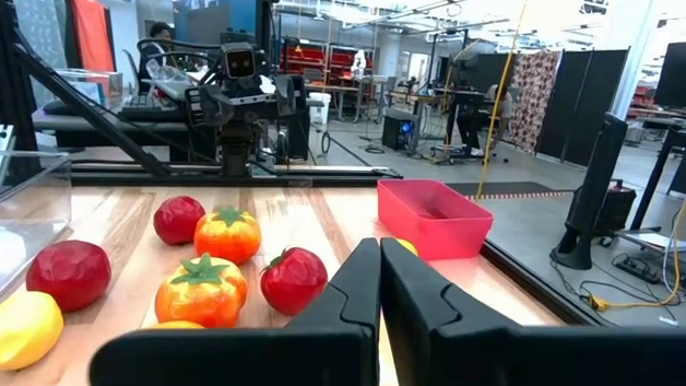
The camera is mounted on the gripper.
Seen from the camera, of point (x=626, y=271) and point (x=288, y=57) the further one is point (x=288, y=57).
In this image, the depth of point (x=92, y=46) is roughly 2.43 m.
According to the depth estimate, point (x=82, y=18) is 2.30 m from the camera.
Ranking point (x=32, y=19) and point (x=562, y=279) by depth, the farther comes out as point (x=562, y=279).
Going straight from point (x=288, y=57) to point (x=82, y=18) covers 3.28 m.
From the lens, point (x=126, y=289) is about 0.39 m away.
